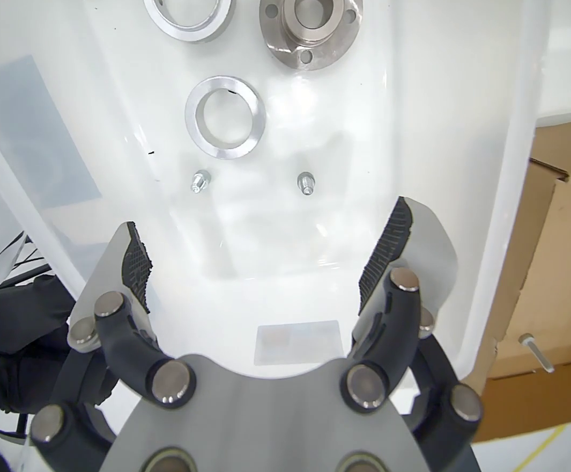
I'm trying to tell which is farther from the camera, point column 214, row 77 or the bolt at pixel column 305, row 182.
the bolt at pixel column 305, row 182

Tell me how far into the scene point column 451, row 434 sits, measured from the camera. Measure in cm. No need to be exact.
7 cm

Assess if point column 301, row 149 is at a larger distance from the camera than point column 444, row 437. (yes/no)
yes

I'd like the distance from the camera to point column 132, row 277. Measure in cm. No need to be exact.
9 cm

